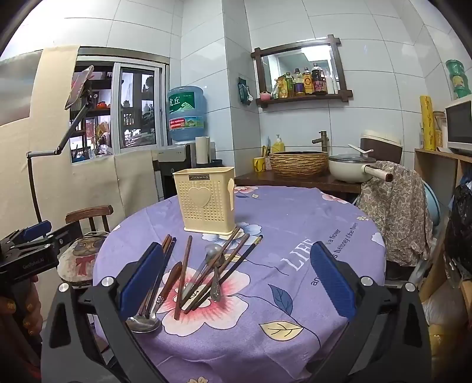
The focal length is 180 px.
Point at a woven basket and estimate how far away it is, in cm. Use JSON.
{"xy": [289, 164], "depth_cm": 97.3}
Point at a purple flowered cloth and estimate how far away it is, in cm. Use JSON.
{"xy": [276, 317], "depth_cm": 18.2}
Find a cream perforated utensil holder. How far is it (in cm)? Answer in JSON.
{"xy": [205, 193], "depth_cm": 41.1}
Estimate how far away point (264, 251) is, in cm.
33.9
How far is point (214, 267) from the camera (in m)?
0.296
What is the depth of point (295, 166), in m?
0.957
